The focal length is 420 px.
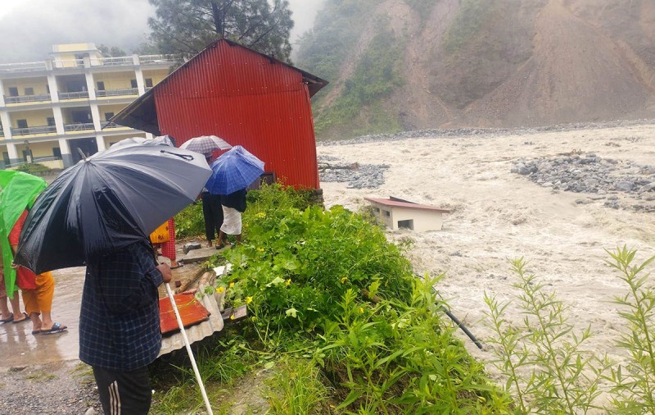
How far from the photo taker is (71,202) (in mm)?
2303

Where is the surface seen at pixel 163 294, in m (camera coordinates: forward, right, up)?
(5.12, -2.00, -1.06)

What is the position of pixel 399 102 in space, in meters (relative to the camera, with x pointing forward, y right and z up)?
(46.00, 7.83, 11.42)

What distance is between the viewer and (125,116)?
10242mm

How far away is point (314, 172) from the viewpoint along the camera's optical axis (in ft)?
35.7

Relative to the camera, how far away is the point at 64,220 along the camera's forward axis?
235cm

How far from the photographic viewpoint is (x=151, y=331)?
8.29 feet

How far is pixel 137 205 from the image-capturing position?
2.43 m

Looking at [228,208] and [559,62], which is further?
[559,62]

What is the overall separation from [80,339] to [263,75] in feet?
28.7

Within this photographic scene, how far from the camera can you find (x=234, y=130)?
10.3 metres

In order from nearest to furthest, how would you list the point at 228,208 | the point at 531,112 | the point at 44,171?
the point at 228,208, the point at 44,171, the point at 531,112

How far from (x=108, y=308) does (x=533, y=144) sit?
83.4ft

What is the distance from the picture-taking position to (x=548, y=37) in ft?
144

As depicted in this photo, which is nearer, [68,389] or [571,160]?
[68,389]

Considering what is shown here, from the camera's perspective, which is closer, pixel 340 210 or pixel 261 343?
pixel 261 343

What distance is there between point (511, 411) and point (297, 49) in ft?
216

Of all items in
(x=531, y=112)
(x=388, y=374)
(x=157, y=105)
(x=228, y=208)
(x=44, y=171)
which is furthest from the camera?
(x=531, y=112)

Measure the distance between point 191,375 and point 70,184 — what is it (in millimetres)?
1892

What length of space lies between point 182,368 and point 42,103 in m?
37.9

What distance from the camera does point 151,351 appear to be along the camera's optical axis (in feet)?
8.18

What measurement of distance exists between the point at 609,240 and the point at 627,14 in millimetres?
43151

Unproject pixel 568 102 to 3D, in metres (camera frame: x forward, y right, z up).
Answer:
(38.28, 21.94, 9.50)
